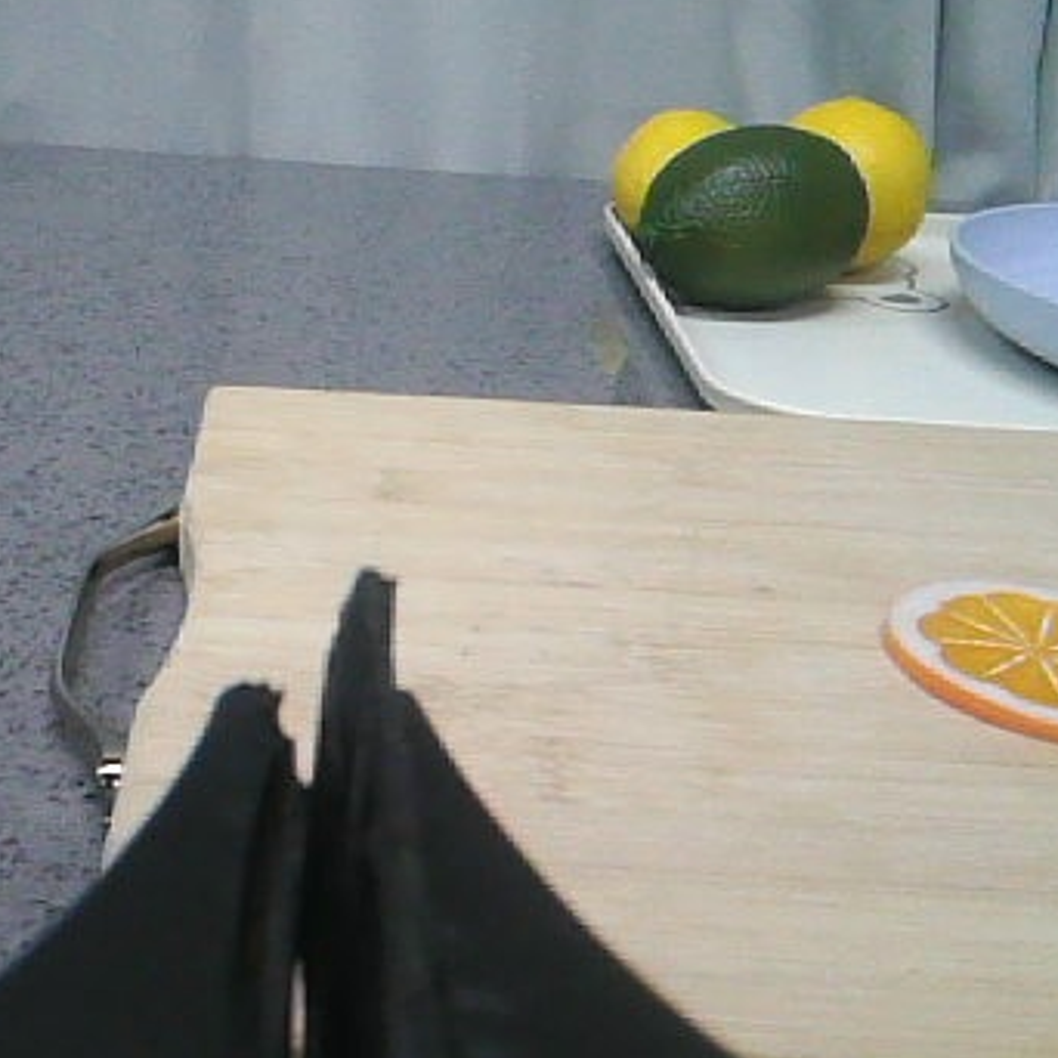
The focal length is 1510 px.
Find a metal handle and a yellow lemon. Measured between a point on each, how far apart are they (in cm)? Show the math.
Metal handle: pixel (156, 536), depth: about 34.3 cm
Yellow lemon: pixel (883, 146), depth: about 58.0 cm
Offset in the image plane: about 28.4 cm
Depth offset = 58.0 - 34.3 = 23.7 cm
Distance = sqrt(offset in the image plane^2 + depth offset^2) = sqrt(28.4^2 + 23.7^2) = 37.0 cm
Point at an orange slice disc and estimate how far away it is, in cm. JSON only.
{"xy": [1056, 666], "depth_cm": 29.0}
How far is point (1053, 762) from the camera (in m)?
0.265
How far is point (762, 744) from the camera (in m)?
0.264
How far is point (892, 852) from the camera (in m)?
0.239
